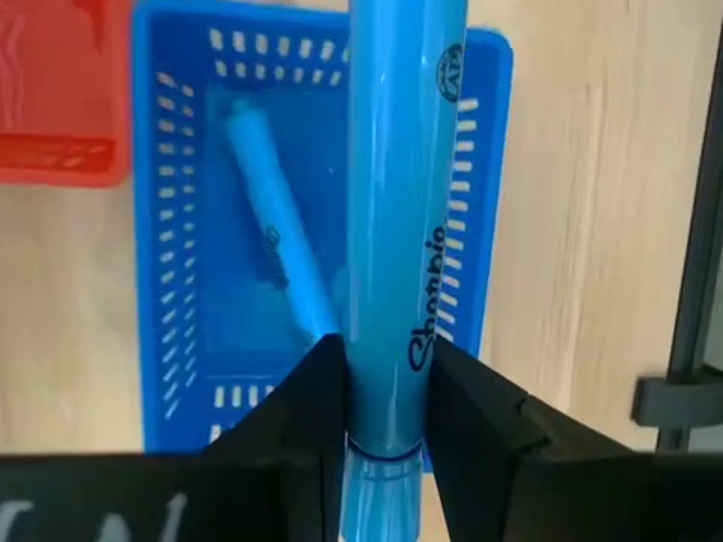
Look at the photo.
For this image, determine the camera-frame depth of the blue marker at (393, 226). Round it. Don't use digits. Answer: Three inches
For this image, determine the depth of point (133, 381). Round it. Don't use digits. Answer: Eight inches
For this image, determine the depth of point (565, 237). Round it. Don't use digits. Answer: Nine inches
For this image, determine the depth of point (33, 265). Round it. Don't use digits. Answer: Seven inches
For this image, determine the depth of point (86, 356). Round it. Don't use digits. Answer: Eight inches
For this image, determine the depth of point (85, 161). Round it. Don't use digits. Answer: Six inches
